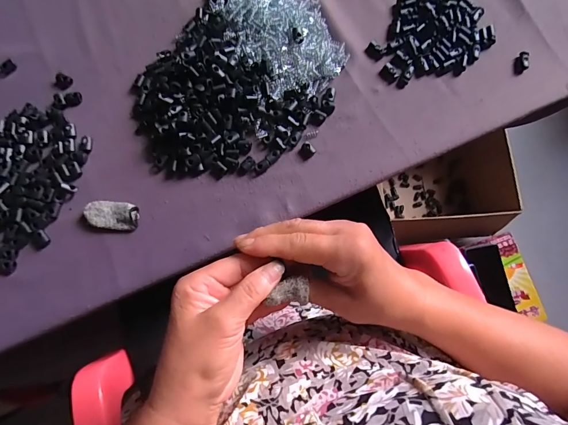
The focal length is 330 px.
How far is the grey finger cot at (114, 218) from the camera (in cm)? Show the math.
Edge pixels: (82, 212), (139, 218)
Physical size ~ 5.7 cm
Size in pixels = sqrt((139 - 82)**2 + (218 - 212)**2) = 57 px
Depth = focal length * physical size / size in pixels = 330 * 5.7 / 57 = 33.0 cm
